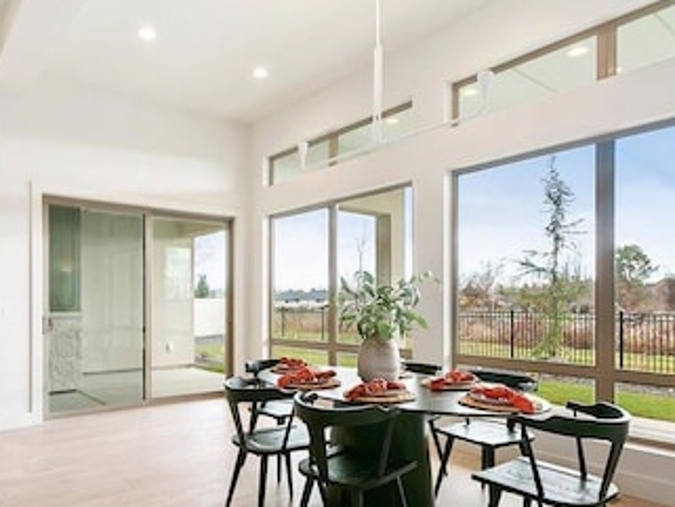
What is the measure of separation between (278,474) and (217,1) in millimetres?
3646

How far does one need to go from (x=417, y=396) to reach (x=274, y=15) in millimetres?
3436

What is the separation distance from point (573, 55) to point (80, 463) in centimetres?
486

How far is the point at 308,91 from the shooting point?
617 cm

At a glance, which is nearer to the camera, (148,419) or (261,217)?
(148,419)

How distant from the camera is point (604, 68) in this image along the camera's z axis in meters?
3.96

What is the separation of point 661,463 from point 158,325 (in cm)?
506

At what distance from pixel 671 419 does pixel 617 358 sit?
0.53m

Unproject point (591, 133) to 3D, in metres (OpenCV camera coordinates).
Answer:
(1.76, -0.82, 3.95)

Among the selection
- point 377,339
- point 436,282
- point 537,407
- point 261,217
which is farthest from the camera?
point 261,217

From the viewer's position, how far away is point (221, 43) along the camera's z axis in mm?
4935

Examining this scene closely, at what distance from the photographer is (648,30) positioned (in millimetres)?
3840

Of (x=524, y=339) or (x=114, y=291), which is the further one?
(x=114, y=291)

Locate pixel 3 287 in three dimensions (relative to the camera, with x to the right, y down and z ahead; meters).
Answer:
(-3.34, 0.35, 4.82)

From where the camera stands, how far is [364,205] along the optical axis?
5777 millimetres

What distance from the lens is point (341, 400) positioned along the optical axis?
8.63ft

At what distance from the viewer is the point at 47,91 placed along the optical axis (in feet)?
17.4

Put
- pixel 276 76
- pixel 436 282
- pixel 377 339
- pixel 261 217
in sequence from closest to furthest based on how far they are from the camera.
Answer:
pixel 377 339
pixel 436 282
pixel 276 76
pixel 261 217

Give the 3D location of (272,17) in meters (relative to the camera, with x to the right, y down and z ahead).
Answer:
(-0.59, -1.98, 4.57)

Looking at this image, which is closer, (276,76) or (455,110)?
(455,110)

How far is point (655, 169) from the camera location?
12.4 ft

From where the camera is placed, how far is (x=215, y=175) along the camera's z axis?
670cm

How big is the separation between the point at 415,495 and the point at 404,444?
0.30 m
